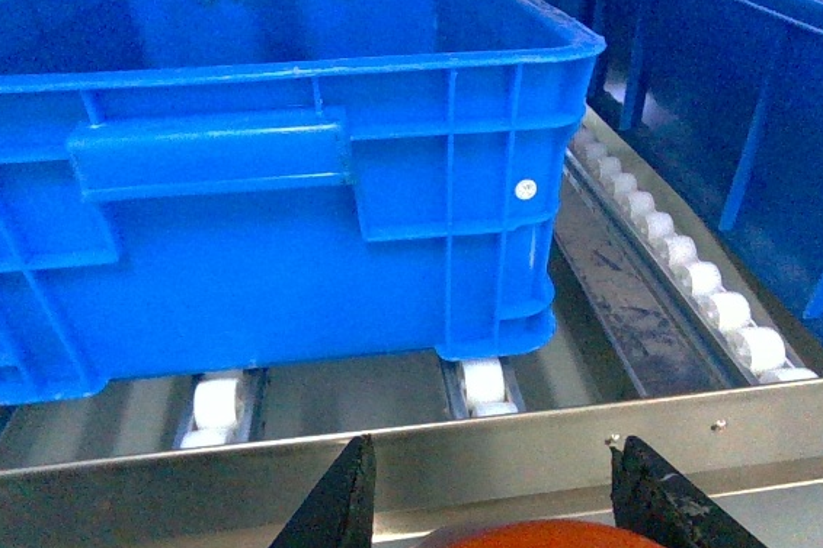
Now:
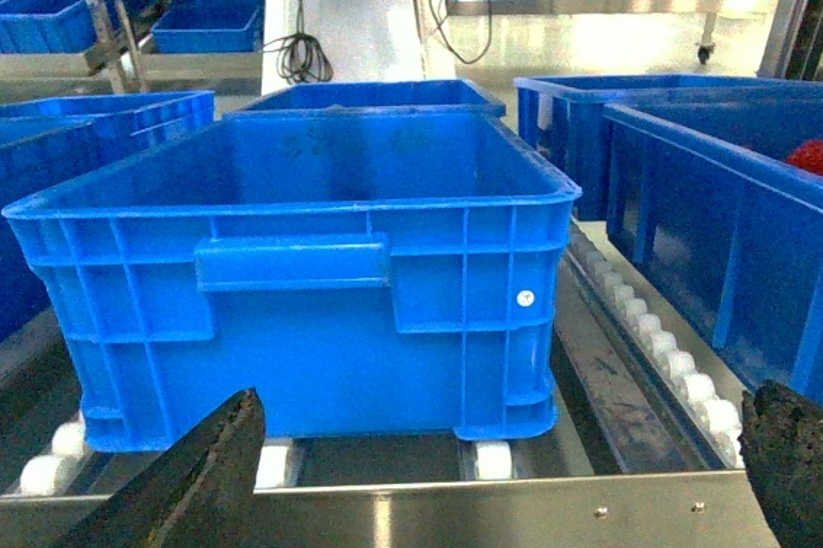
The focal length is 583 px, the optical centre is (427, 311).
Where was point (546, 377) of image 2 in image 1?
[545, 282]
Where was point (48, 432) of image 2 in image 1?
out of view
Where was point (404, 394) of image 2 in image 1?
[376, 314]
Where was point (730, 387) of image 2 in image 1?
[738, 276]
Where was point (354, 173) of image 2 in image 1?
[287, 25]
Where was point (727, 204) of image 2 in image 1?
[753, 56]
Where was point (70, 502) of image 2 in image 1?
out of view
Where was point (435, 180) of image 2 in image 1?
[386, 33]
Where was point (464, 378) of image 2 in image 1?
[449, 292]
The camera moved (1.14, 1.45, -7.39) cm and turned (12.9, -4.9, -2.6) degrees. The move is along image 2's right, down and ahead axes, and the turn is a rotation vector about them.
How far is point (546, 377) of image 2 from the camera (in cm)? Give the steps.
In image 1: (545, 282)
Lens distortion: small
With the camera's turn undone = (545, 282) rotated by (-12.9, 4.9, 2.6) degrees = (599, 422)
Shift in x = 599 - 546 = 53 px
Pixels from centre = 599 - 427 = 172 px
Depth = (focal length * move right - pixels from centre * move ahead) / shift = (583 * 1.14 - 172 * (-7.39)) / 53 = (664.62 - (-1271.08)) / 53 = 1935.7 / 53 = 36.5 cm
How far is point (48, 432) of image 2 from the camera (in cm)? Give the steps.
In image 1: out of view, so can't triangulate
Depth by eye ≈ 45.0 cm
